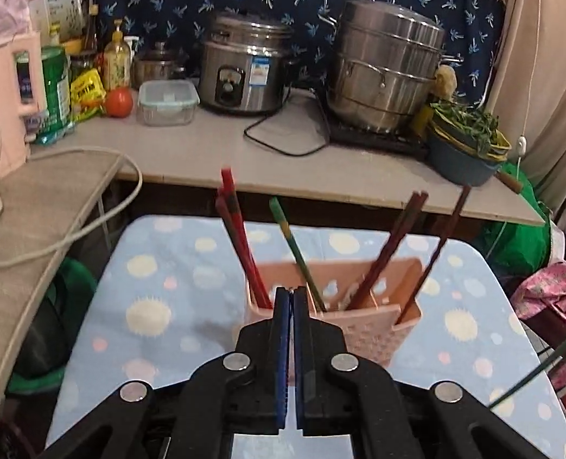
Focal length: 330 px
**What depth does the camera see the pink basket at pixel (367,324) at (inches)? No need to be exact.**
about 12in

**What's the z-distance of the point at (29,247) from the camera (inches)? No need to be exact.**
about 14in

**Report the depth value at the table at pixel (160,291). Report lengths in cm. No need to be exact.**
about 44cm

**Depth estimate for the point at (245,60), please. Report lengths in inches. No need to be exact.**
about 29in

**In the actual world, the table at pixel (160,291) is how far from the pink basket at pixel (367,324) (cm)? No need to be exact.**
about 29cm

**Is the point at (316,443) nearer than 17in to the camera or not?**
yes

